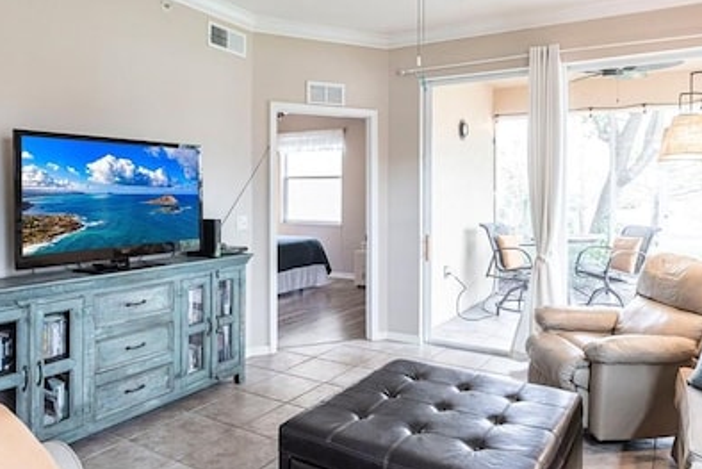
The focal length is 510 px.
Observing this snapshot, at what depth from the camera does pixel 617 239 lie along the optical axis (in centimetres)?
517

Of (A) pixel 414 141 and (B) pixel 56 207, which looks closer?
(B) pixel 56 207

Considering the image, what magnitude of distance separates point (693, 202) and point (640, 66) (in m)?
2.06

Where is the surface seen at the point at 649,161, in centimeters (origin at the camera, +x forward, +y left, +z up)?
(544, -338, 83)

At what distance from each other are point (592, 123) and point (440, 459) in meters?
5.22

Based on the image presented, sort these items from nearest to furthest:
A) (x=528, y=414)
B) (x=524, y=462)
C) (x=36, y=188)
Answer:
(x=524, y=462) → (x=528, y=414) → (x=36, y=188)

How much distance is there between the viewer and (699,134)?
9.27 feet

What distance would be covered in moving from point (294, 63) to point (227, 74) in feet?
2.16

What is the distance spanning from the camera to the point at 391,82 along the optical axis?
4.87 metres

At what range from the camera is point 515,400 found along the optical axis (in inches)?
87.3

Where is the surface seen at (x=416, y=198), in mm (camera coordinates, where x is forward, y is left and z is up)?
(4789, -634, 350)

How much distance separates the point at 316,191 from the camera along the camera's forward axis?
28.6 feet

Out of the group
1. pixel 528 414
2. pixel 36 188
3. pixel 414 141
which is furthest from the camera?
pixel 414 141

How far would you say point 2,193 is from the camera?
293 cm

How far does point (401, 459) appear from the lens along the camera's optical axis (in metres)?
1.78

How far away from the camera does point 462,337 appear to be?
5.01 meters

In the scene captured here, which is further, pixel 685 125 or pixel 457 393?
pixel 685 125

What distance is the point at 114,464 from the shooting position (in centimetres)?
283

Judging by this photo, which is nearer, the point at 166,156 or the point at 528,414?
the point at 528,414

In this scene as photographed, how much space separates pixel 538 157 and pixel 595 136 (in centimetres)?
219

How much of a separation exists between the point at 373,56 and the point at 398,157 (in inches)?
40.1

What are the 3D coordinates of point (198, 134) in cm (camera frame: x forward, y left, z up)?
(401, 117, 79)

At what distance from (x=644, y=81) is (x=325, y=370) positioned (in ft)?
15.5
